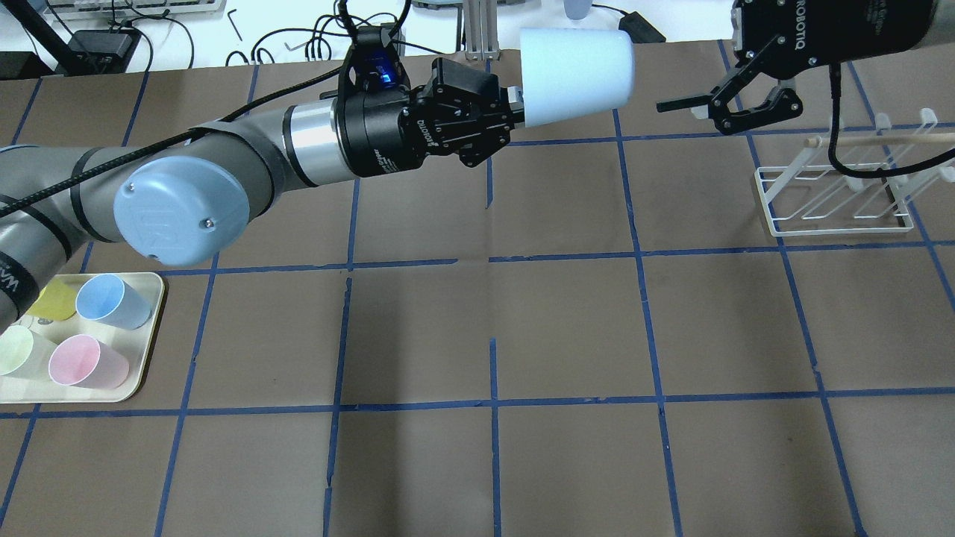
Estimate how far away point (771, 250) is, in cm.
86.6
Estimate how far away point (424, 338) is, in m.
0.831
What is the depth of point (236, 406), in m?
0.802
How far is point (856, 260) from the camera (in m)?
0.851
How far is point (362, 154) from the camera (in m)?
0.451
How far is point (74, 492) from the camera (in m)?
0.767
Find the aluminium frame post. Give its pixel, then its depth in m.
(480, 35), 1.005 m
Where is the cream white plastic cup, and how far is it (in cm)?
(25, 353), 78.2 cm
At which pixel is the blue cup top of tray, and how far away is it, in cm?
(103, 297), 84.6 cm
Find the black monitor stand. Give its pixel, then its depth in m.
(13, 65), 1.170 m
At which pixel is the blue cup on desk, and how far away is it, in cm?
(574, 9), 118.7 cm
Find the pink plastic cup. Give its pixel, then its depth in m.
(75, 359), 0.804 m
